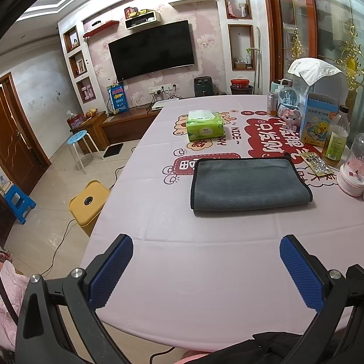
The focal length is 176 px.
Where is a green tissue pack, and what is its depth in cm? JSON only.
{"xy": [204, 129], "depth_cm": 61.5}
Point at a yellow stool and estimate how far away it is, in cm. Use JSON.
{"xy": [88, 202], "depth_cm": 91.0}
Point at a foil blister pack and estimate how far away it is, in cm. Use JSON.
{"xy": [316, 163], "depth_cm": 47.9}
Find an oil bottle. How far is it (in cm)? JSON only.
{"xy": [336, 137], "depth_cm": 40.7}
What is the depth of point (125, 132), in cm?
219.8
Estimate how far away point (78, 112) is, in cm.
257.4
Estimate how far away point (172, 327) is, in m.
0.24
